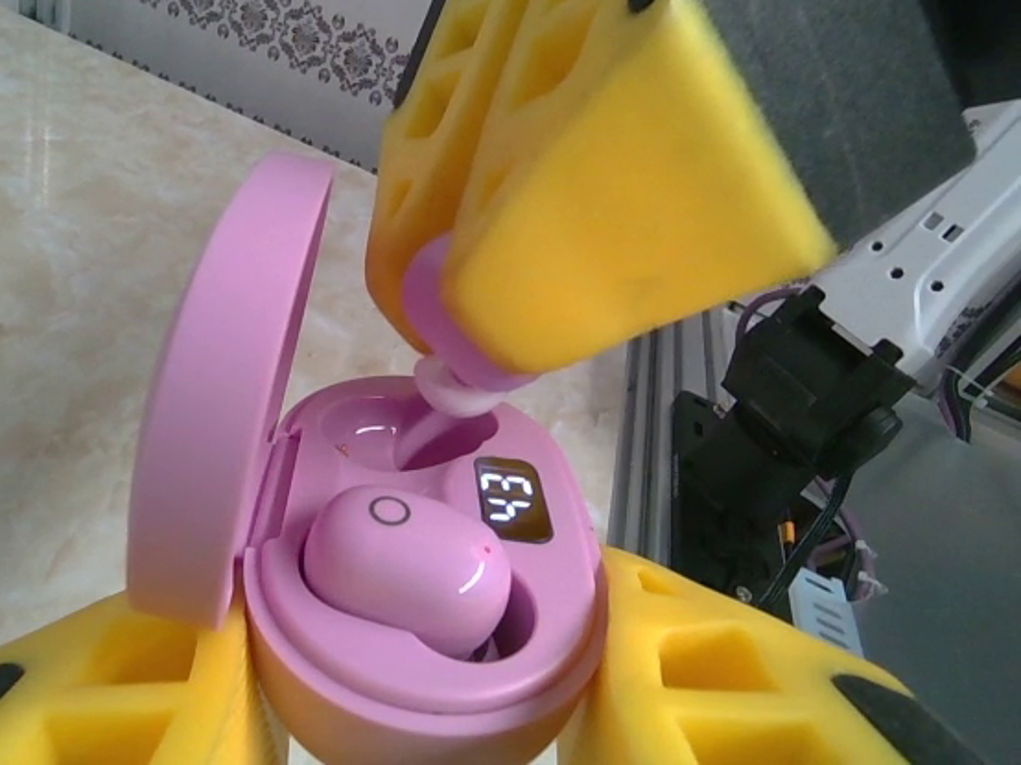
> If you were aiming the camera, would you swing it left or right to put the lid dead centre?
left
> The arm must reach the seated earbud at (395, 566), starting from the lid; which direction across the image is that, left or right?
right
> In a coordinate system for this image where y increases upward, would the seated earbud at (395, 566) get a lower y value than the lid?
yes
